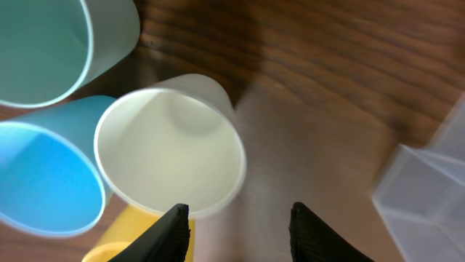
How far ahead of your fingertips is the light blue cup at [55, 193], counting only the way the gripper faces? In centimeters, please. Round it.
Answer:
5 cm.
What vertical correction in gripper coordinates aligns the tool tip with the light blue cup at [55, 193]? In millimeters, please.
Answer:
36 mm down.
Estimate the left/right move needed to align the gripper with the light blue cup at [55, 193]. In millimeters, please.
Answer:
122 mm left.
